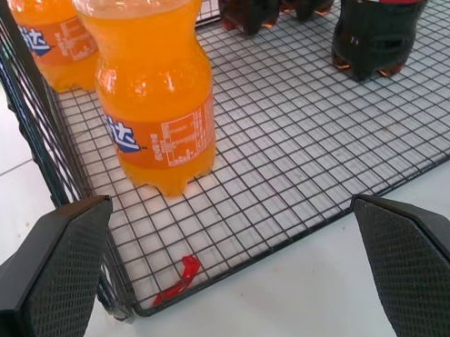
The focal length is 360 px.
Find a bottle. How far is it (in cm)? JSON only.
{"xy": [137, 0], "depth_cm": 14.7}
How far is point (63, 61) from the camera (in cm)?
29.0
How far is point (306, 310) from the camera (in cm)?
17.3
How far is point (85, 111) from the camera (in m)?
0.295
